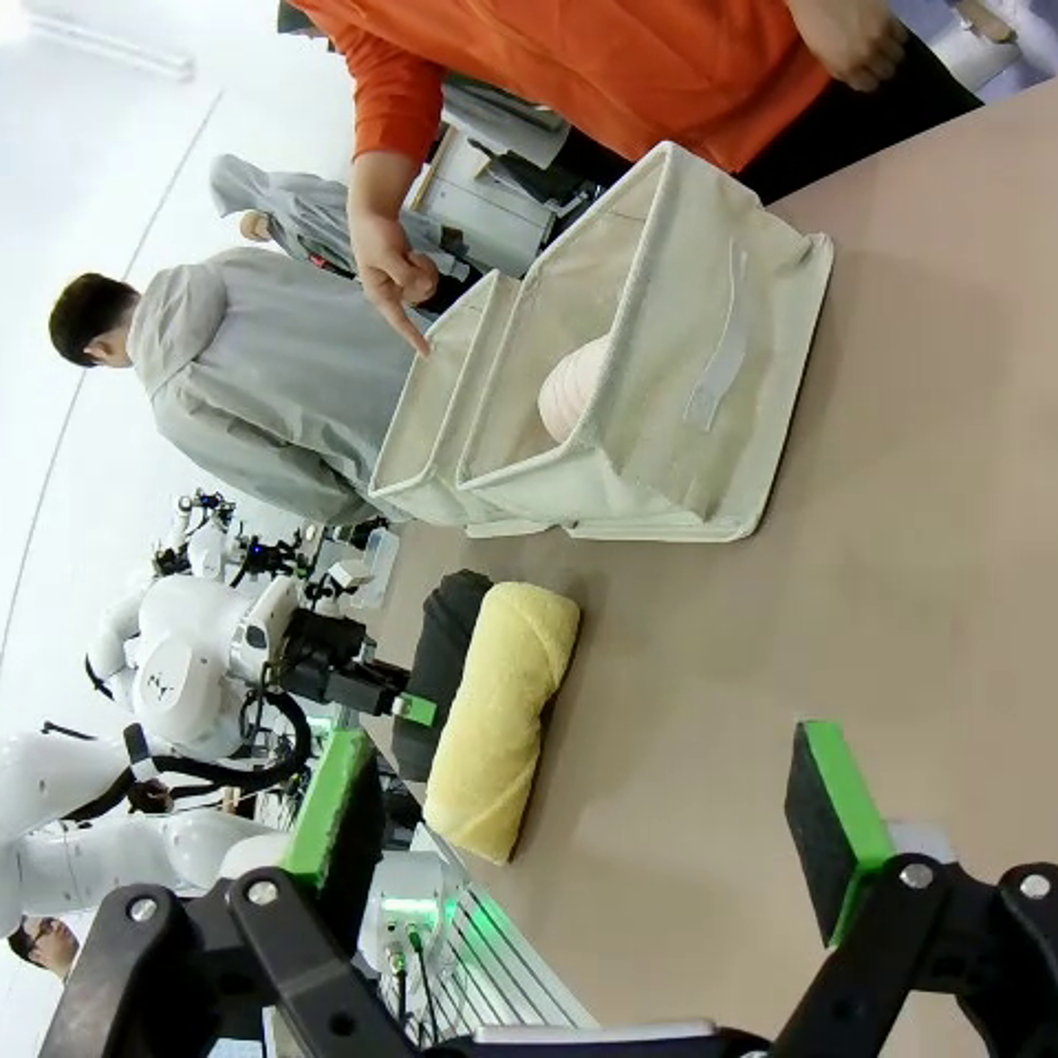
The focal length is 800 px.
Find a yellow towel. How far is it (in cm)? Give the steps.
Pixel: (525, 629)
Opposite edges: (461, 847), (537, 587)
Span in the image = sqrt((537 - 461)**2 + (847 - 587)**2) = 271 px
True span ~ 21.2 cm
Depth = focal length * true span / span in the image = 800 * 21.2 / 271 = 62.6 cm
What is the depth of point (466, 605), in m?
0.755
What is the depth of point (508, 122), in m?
2.207
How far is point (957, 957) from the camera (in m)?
0.091
